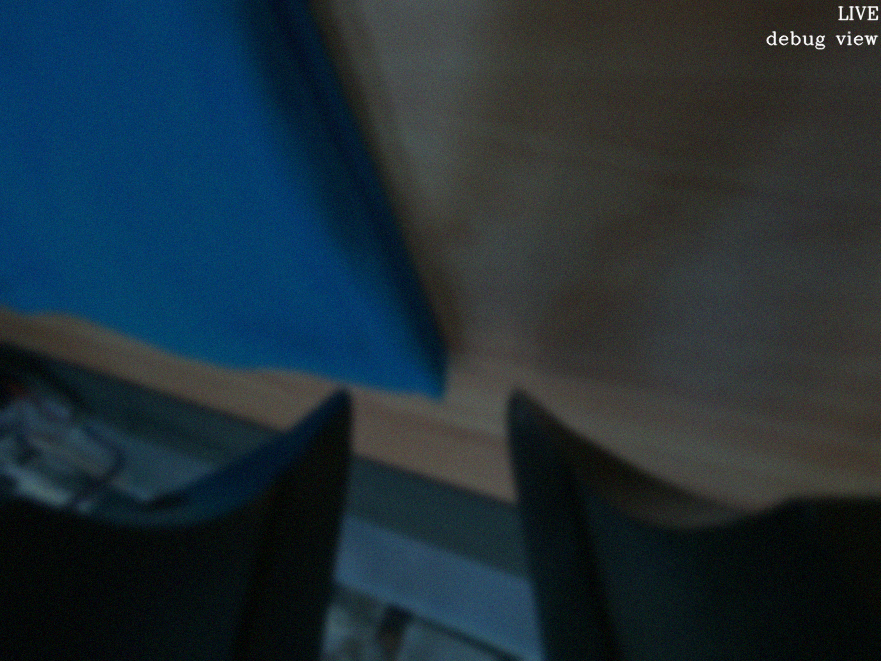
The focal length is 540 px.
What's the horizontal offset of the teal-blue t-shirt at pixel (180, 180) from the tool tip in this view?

Left by 59 mm

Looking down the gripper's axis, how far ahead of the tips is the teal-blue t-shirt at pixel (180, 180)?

27 mm

